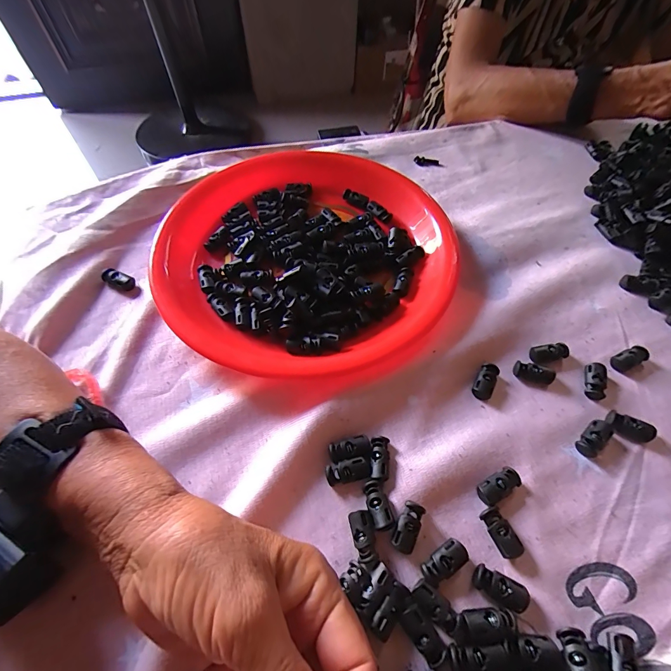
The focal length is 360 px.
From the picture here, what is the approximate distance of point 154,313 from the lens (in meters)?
0.295

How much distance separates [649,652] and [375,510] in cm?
15.9

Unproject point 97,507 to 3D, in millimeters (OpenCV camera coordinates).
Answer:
(-114, 83, 170)

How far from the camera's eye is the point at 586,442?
0.792ft

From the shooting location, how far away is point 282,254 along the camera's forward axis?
1.008 feet

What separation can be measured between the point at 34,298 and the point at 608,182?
0.563m

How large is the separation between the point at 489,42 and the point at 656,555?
1.930 ft

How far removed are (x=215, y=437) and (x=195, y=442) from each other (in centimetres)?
1.4

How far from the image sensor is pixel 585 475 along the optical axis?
0.236 metres

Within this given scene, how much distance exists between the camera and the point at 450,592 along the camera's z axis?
20.2 centimetres

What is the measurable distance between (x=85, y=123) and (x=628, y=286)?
1.571 meters

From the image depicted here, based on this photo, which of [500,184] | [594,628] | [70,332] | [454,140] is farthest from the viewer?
[454,140]

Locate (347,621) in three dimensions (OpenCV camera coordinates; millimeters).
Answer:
(6, 131, 162)

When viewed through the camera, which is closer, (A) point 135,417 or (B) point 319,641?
(B) point 319,641

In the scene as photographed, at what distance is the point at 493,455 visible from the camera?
239 mm

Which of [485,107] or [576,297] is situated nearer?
[576,297]

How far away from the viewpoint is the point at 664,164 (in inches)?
14.50

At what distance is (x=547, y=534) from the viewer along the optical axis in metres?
0.216

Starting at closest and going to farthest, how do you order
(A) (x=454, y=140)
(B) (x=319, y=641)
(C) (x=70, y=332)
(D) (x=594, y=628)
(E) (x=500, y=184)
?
(B) (x=319, y=641) → (D) (x=594, y=628) → (C) (x=70, y=332) → (E) (x=500, y=184) → (A) (x=454, y=140)

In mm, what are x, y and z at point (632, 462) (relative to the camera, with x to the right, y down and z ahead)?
(201, 86, 240)

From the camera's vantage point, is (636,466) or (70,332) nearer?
(636,466)

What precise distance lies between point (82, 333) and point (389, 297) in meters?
0.253

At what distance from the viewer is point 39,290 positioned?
0.294 metres
